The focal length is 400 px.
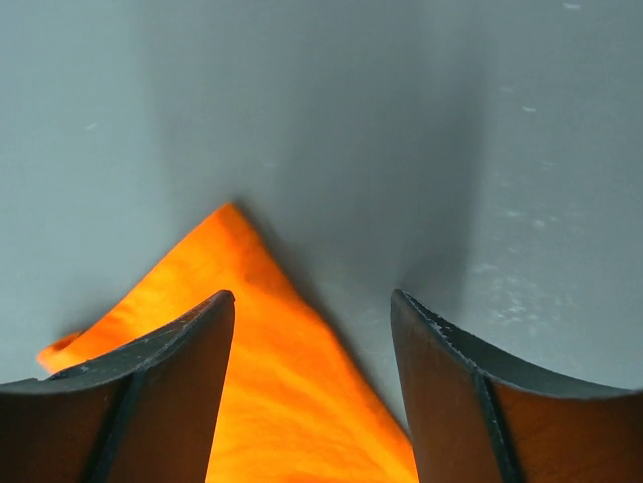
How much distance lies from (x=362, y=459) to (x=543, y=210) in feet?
0.436

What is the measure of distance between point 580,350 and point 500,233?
53 millimetres

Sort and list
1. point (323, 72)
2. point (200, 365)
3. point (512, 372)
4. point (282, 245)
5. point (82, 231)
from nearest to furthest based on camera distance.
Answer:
1. point (512, 372)
2. point (200, 365)
3. point (323, 72)
4. point (282, 245)
5. point (82, 231)

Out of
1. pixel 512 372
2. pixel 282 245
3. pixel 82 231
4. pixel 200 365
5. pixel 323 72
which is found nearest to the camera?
pixel 512 372

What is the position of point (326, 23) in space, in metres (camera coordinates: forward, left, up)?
(0.127, -0.001, 0.072)

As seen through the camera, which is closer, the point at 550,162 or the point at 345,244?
the point at 550,162

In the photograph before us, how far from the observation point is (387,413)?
0.168m

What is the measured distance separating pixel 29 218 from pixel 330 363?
0.158 meters

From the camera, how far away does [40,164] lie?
0.572 ft

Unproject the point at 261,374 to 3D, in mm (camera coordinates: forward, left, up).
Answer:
(178, 27, -59)

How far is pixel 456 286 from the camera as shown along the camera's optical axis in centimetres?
14.4

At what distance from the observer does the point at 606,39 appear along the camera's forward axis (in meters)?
0.110

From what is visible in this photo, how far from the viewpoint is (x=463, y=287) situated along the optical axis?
5.66 inches

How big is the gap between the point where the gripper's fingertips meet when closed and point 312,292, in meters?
0.011

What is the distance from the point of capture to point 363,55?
0.127 m

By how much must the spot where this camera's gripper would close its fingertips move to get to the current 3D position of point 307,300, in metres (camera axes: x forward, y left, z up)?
(0.013, 0.002, -0.003)

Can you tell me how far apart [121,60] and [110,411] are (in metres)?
0.137

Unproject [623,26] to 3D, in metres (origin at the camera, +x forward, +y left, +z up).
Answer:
(0.108, -0.084, 0.060)

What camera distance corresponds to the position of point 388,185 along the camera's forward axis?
0.139 metres

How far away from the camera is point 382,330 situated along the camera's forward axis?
0.158 metres

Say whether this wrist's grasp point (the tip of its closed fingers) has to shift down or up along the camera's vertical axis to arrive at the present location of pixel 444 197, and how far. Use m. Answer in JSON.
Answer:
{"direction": "up", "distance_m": 0.036}

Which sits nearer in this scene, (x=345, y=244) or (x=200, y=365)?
(x=200, y=365)

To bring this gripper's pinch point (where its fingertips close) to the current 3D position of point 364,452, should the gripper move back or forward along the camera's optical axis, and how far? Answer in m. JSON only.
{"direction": "forward", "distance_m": 0.029}

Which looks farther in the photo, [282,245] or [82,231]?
[82,231]

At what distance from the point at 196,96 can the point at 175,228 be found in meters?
0.055

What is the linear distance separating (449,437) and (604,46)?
0.114 m

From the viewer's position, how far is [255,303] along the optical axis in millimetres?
164
